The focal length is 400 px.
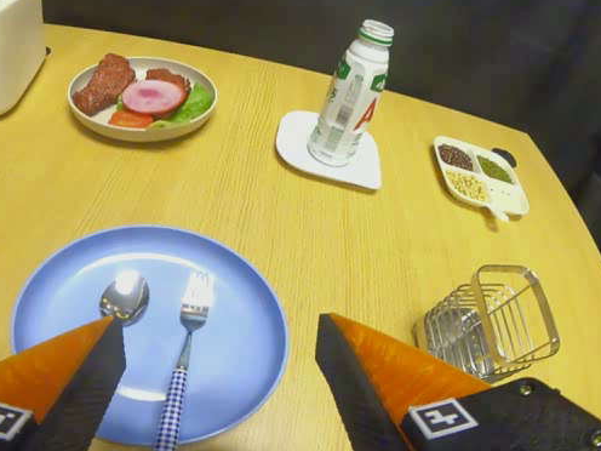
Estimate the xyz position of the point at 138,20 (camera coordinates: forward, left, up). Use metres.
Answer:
(0.561, 0.273, 0.407)

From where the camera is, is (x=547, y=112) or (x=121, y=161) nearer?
(x=121, y=161)

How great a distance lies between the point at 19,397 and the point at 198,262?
0.782 feet

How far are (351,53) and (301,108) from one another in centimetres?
19.1

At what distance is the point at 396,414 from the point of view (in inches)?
3.44

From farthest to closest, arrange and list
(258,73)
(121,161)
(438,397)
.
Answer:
(258,73)
(121,161)
(438,397)

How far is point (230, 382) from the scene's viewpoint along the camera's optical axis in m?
0.26

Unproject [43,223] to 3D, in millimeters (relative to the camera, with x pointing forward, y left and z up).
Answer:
(296, 223, -6)

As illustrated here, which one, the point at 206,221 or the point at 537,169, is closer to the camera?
the point at 206,221

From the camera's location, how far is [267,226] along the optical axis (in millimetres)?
371

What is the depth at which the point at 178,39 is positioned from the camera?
1.940 ft

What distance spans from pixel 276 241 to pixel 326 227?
0.06 m

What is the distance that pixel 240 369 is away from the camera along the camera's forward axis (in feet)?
0.87

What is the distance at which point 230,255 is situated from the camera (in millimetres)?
310

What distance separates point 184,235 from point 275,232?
9.1 centimetres

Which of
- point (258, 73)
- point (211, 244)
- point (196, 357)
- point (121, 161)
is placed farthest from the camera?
point (258, 73)

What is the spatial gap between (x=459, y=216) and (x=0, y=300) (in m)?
0.48

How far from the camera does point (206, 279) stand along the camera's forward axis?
0.30 metres

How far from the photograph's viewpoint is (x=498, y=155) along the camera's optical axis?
55.6 cm

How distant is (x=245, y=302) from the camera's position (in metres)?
0.30

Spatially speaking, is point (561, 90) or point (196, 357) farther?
point (561, 90)

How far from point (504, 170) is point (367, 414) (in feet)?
1.79

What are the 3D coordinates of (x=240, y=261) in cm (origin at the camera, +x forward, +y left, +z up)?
(30.8, 4.6, -3.3)
